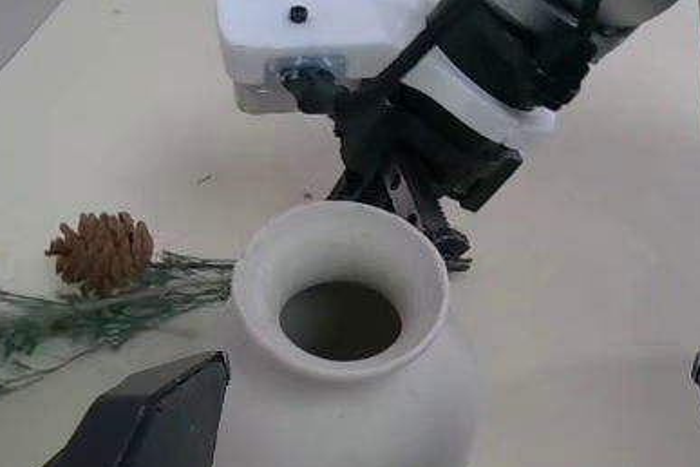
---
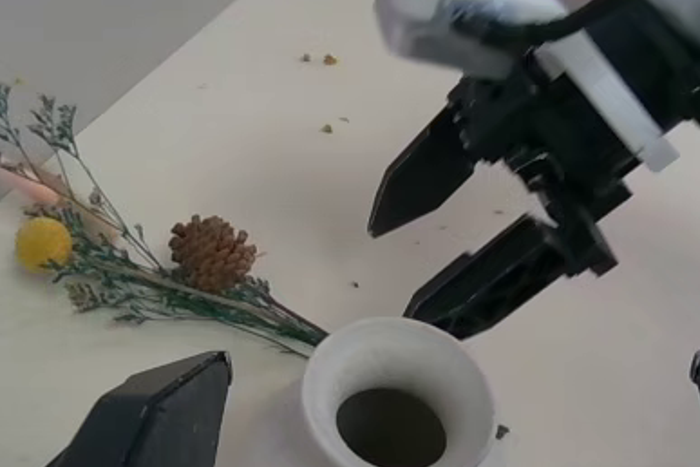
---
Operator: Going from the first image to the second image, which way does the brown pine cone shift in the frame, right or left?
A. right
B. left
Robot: A
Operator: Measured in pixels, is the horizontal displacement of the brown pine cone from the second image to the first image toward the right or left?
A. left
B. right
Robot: A
